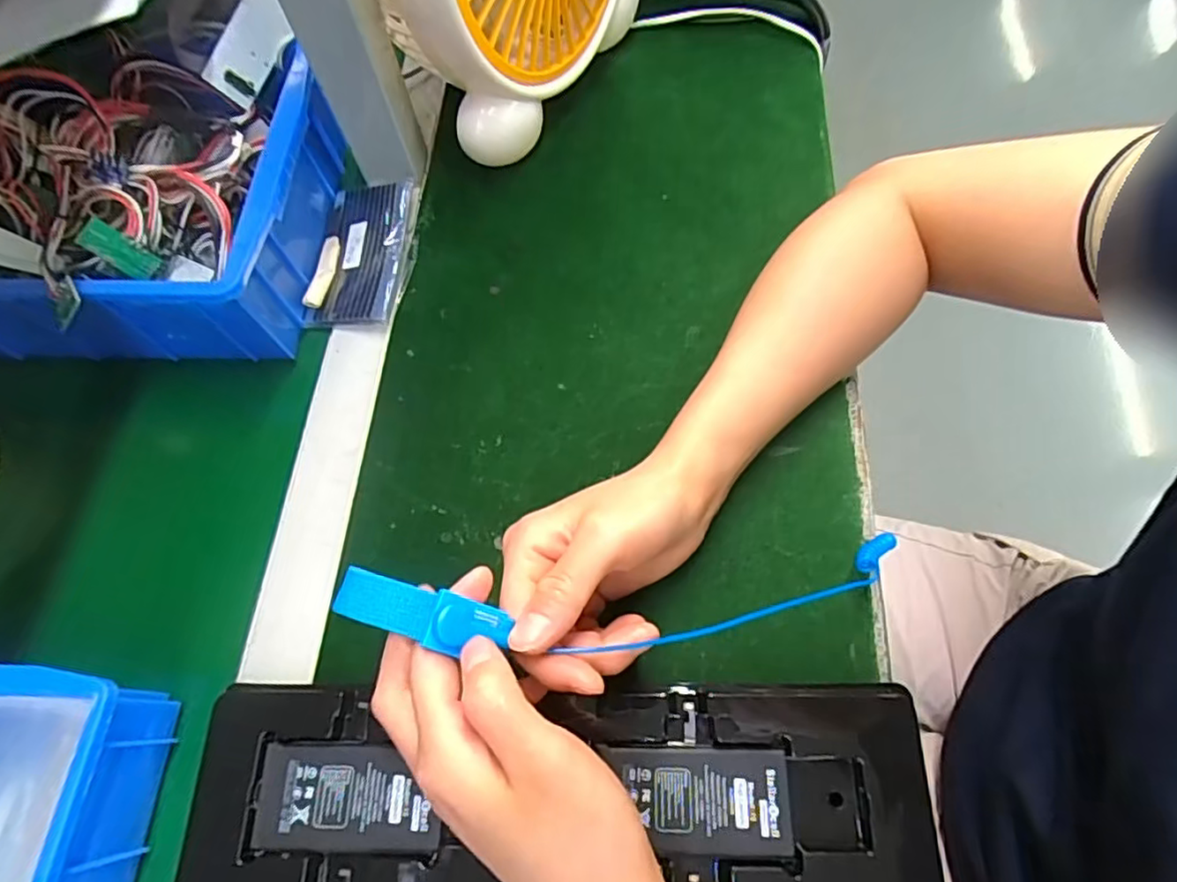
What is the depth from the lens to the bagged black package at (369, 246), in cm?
43.0
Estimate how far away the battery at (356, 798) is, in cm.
28.6
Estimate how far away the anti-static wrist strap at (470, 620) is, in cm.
28.1
